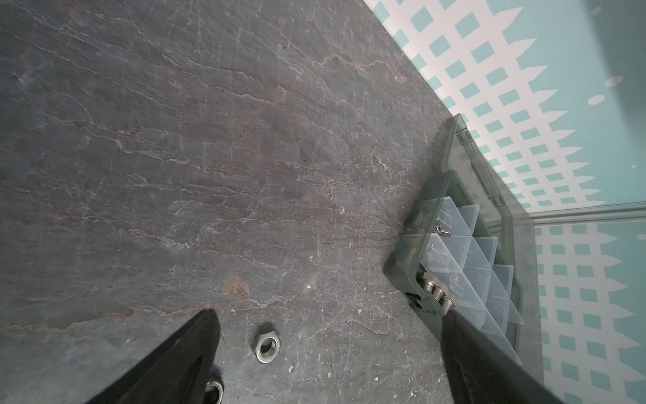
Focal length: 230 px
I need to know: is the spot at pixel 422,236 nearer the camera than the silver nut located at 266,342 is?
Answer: no
